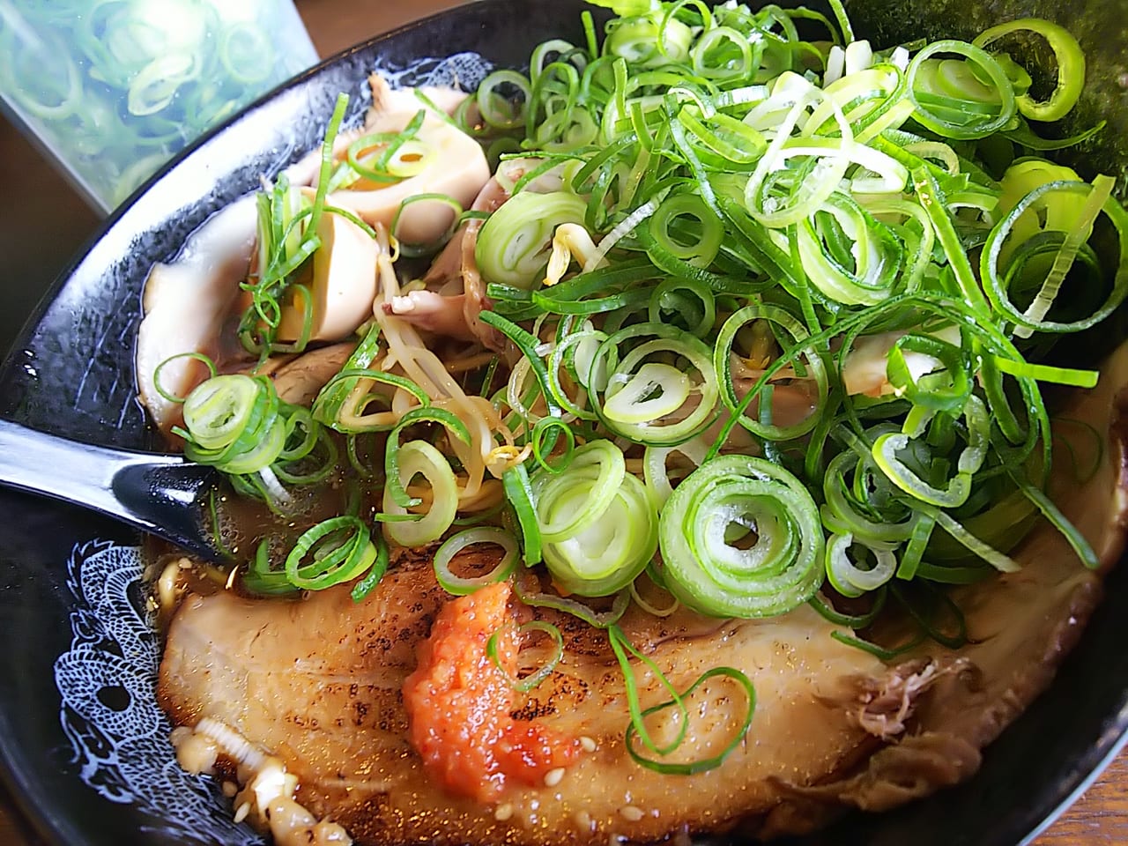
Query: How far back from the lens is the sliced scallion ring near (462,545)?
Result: 7.0 inches
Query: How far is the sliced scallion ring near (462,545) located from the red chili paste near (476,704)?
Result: 1.1 inches
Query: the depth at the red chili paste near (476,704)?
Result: 6.2 inches
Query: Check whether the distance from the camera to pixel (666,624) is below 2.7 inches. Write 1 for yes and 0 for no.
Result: 0
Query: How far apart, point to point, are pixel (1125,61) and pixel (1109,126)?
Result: 0.4 inches
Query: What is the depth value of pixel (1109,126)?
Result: 6.8 inches
